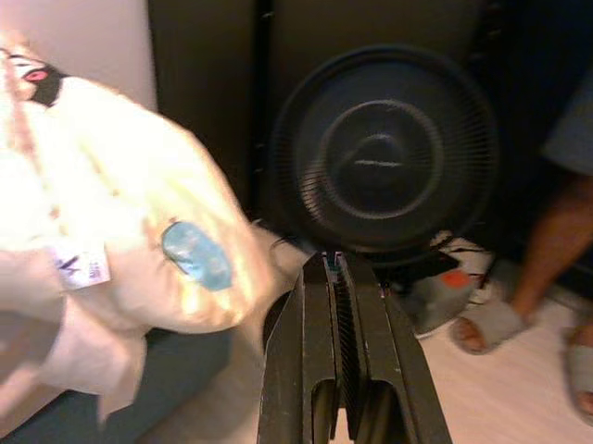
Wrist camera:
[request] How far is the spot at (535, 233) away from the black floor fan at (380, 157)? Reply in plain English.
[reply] Approximately 0.525 m.
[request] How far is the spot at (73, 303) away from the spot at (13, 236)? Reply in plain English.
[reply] Approximately 0.066 m.
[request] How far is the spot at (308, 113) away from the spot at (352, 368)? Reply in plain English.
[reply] Approximately 0.577 m.
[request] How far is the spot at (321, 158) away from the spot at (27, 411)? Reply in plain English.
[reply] Approximately 0.500 m.
